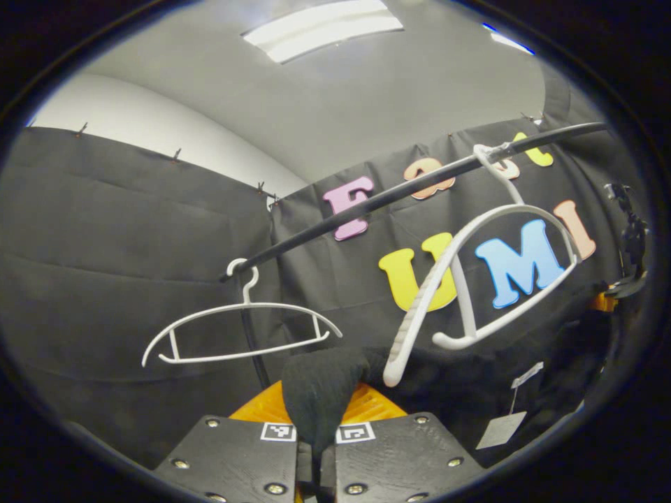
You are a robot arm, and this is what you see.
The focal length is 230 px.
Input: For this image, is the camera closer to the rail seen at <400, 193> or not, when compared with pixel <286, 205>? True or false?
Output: True.
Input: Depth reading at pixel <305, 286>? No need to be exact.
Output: 116 centimetres.
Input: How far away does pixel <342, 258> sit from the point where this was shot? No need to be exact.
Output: 113 centimetres.
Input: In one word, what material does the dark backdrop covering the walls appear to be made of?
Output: Fabric
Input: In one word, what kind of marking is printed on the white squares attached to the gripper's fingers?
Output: Fiducial
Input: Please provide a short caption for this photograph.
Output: Gripper facing a clothes rail
